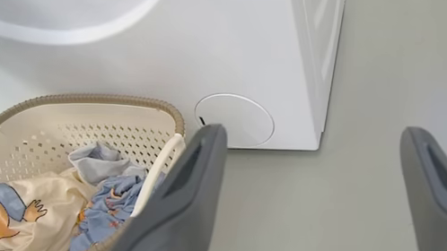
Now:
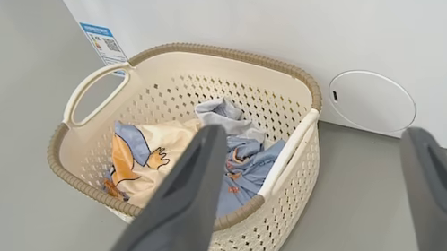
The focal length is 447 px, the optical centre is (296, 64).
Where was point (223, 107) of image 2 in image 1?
[97, 150]
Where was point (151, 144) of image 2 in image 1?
[25, 198]
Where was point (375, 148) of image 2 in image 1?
[248, 162]
